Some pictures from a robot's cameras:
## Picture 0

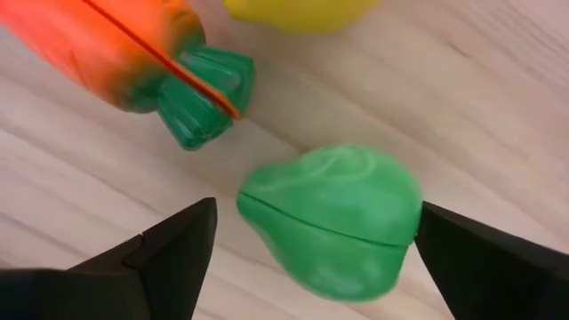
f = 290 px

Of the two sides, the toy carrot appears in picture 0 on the left.
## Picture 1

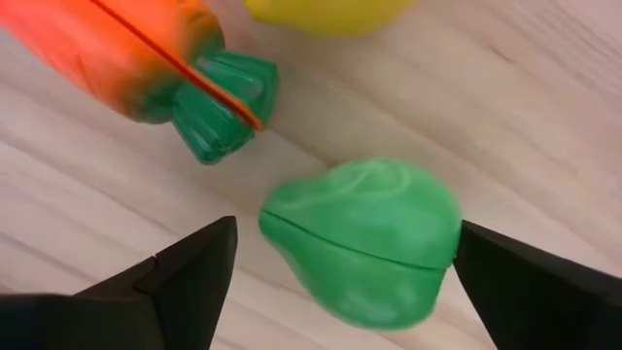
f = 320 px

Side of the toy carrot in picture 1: left.
